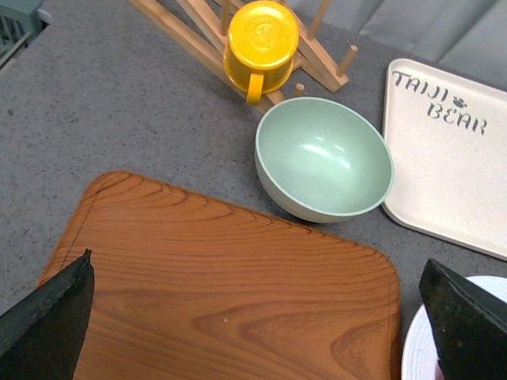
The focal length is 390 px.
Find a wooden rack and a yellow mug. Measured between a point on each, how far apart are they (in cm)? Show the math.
Wooden rack: pixel (190, 3), depth: about 43.6 cm
Yellow mug: pixel (262, 45), depth: about 36.3 cm
Offset in the image plane: about 10.5 cm
Depth offset = 43.6 - 36.3 = 7.3 cm
Straight-line distance = sqrt(offset in the image plane^2 + depth offset^2) = sqrt(10.5^2 + 7.3^2) = 12.8 cm
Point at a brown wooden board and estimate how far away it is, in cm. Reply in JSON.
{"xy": [228, 352], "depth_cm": 30.7}
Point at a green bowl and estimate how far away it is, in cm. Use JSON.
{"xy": [325, 158], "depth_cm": 42.2}
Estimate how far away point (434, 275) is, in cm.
9.4
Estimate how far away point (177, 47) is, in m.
0.49
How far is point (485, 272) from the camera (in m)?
0.40
